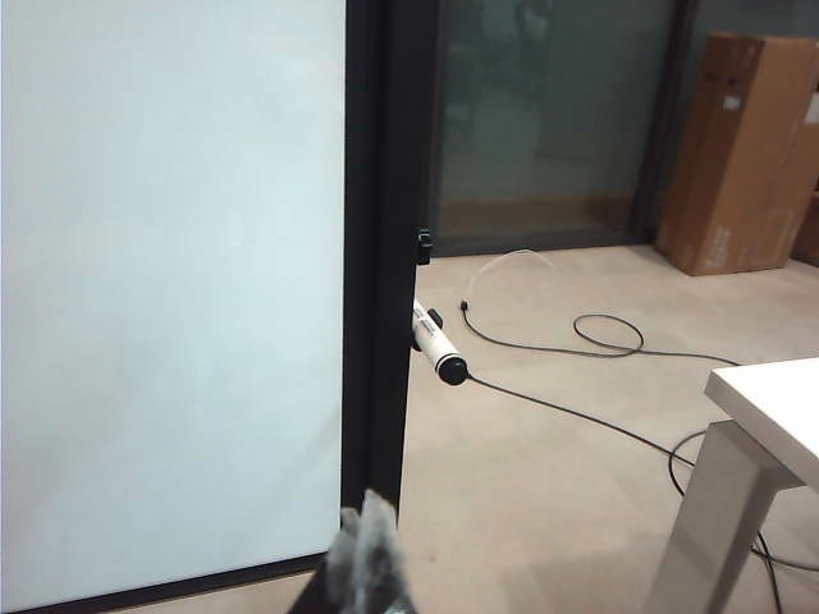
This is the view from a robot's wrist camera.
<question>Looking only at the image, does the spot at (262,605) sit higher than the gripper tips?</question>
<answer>no</answer>
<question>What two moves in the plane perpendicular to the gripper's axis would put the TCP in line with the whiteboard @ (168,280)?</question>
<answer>left by 11.4cm and down by 5.5cm</answer>
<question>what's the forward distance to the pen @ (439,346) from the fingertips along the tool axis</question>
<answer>18.0cm</answer>
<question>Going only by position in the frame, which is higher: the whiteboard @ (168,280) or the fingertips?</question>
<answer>the whiteboard @ (168,280)</answer>
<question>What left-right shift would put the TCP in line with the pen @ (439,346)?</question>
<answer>right by 1.7cm</answer>
